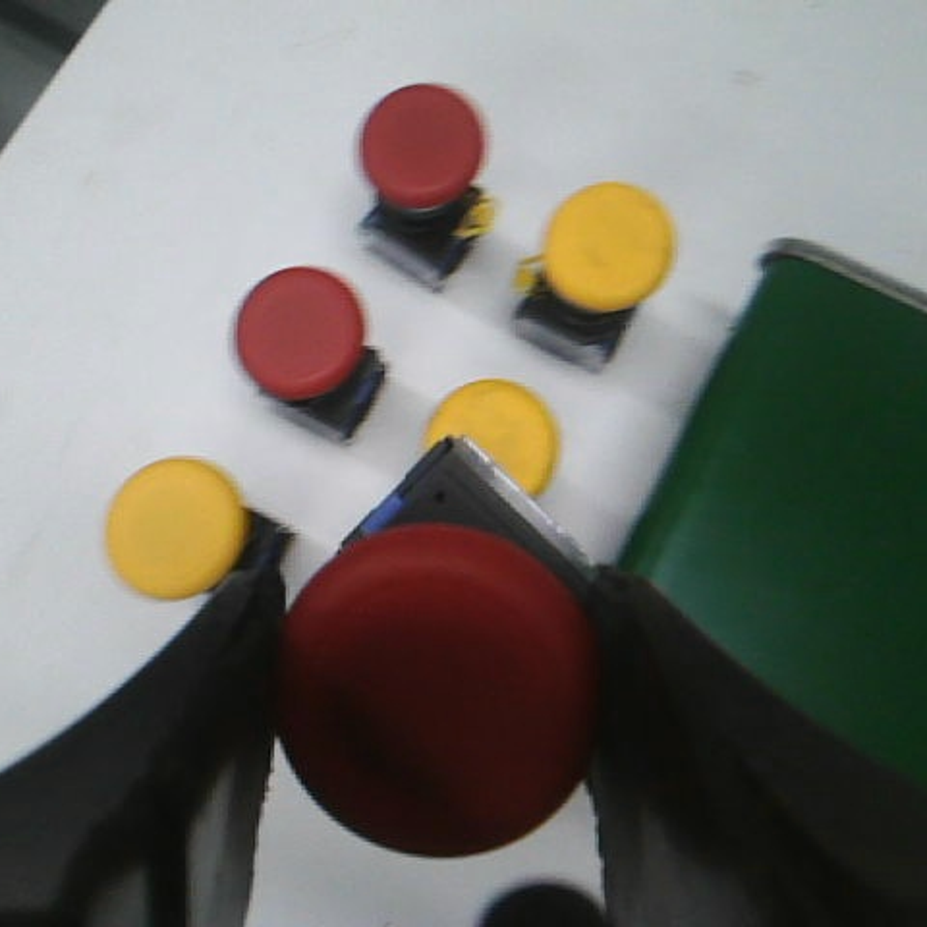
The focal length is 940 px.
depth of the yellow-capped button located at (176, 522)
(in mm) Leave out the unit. 256
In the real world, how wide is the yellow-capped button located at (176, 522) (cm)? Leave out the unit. 3.8
